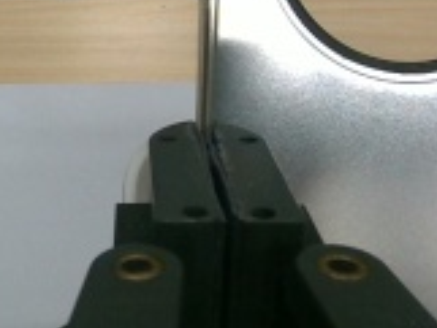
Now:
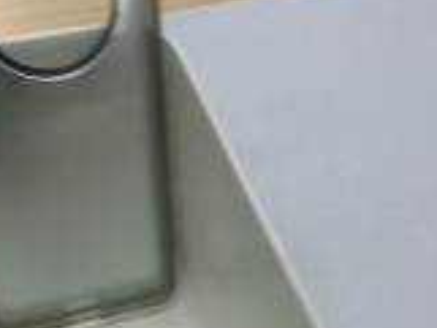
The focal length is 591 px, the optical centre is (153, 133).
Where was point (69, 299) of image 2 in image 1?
out of view
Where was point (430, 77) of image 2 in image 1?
out of view
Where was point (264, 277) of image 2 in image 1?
out of view
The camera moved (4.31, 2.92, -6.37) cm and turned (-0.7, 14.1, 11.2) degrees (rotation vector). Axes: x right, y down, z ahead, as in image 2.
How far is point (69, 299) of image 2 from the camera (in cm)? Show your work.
Match in image 1: out of view, so can't triangulate
Estimated depth ≈ 24.7 cm
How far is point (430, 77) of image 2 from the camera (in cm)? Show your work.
Match in image 1: out of view, so can't triangulate
Estimated depth ≈ 37.6 cm
